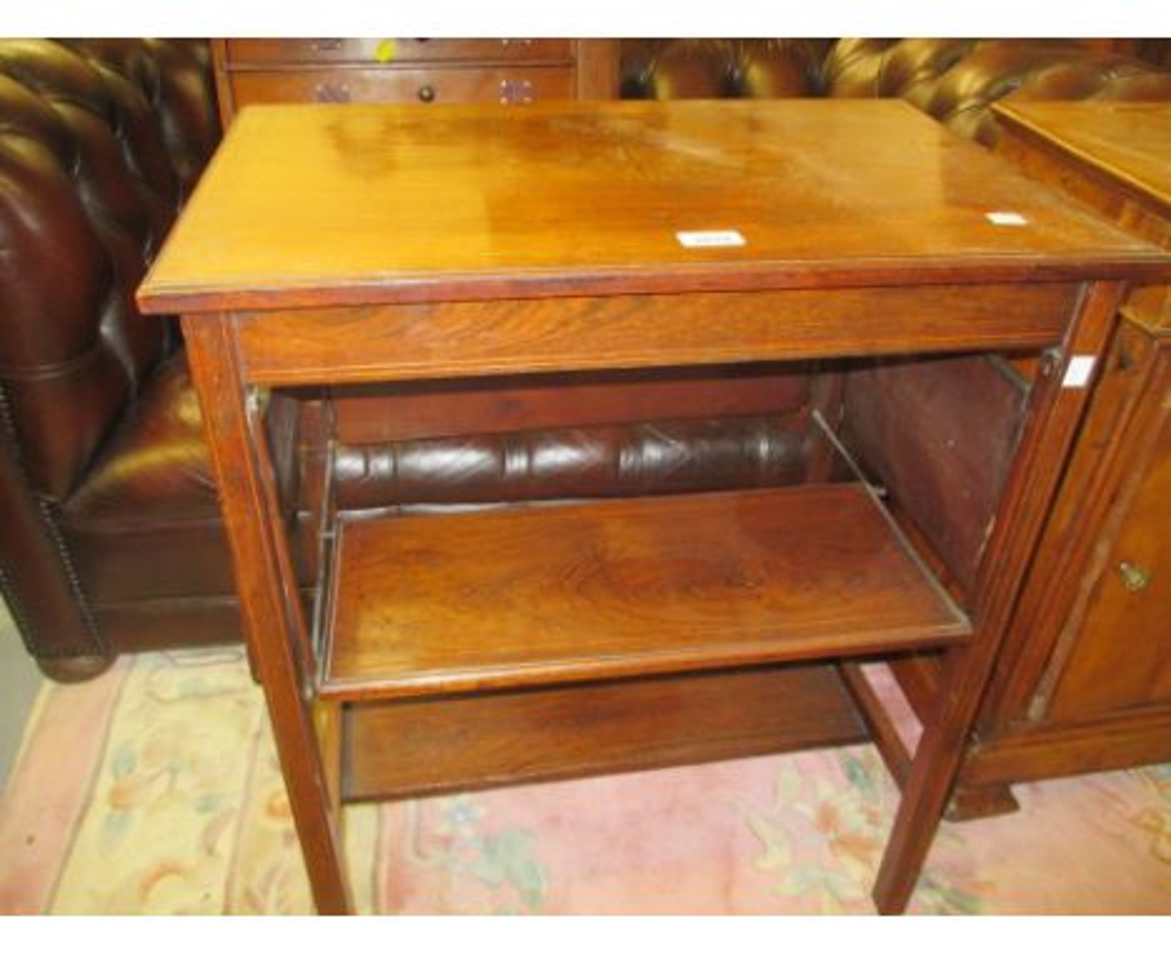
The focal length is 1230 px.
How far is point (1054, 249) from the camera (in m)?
0.83
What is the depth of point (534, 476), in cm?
140.1
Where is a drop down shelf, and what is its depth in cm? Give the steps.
Location: (621, 589)
Edge pixels: (331, 609), (927, 574)
Size in the image = √((927 - 331)² + (609 - 574)²) = 597 px
Real size ≈ 51.2 cm
Distance from the camera = focal length × real size / size in the image = 1230 × 51.2 / 597 = 105.5 cm
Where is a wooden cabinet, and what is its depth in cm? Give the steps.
Location: (414, 73)
Edge pixels: (218, 73), (614, 68)
Size in the image = √((614 - 218)² + (73 - 68)²) = 396 px
Real size ≈ 52.7 cm
Distance from the camera = focal length × real size / size in the image = 1230 × 52.7 / 396 = 163.7 cm
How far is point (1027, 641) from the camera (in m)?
1.15
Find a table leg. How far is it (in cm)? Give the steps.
Location: (268, 596)
Edge pixels: (208, 316), (339, 912)
Size in the image = √((339 - 208)² + (912 - 316)²) = 610 px
Real size ≈ 43.6 cm
Distance from the camera = focal length × real size / size in the image = 1230 × 43.6 / 610 = 87.9 cm
